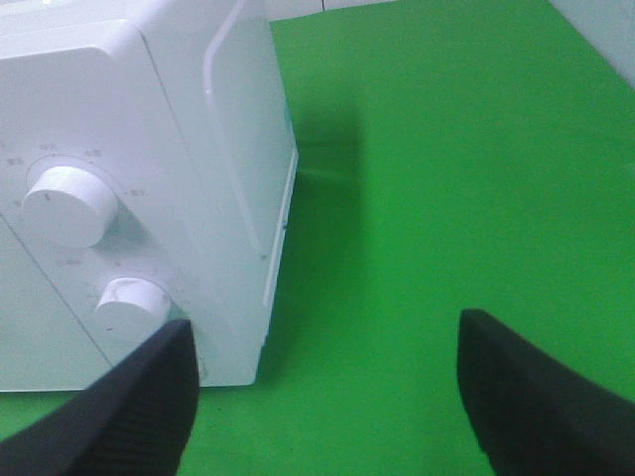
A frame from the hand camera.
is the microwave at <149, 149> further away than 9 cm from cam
yes
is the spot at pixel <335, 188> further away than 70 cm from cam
no
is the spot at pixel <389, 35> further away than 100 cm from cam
no
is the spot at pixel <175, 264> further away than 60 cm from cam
no
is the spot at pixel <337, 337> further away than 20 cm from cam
yes
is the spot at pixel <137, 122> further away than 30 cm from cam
no
